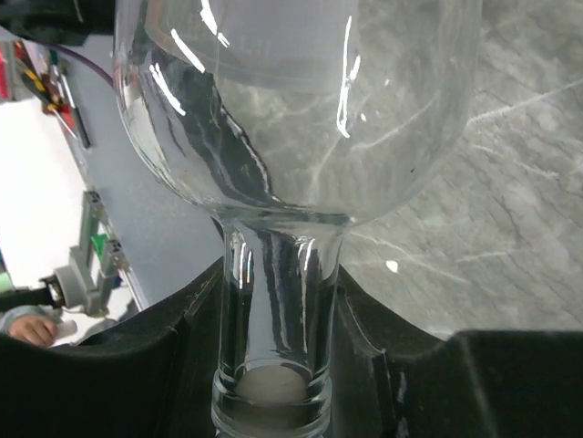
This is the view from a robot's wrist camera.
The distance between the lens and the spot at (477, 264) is 23.3 cm.
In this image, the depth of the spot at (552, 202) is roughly 19.5 cm.
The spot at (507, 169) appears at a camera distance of 20.7 cm.
